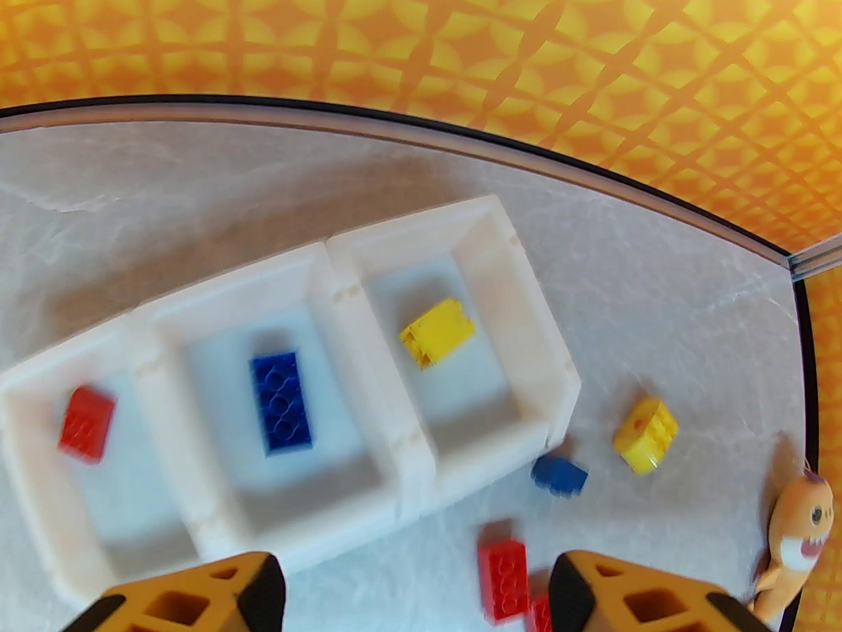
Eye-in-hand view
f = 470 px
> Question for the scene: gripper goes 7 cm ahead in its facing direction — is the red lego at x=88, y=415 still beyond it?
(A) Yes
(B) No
A
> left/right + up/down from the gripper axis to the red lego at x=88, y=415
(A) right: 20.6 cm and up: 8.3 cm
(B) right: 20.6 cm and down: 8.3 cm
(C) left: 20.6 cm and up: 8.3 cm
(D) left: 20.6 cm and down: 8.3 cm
D
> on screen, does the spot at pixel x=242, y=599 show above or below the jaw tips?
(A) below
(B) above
A
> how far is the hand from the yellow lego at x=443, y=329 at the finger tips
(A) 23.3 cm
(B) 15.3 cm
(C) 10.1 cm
A
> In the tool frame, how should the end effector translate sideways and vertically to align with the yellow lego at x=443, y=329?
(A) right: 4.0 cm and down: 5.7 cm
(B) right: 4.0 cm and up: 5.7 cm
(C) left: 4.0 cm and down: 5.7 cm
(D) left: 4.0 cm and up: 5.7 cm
A
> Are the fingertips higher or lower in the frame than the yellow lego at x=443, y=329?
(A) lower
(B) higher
A
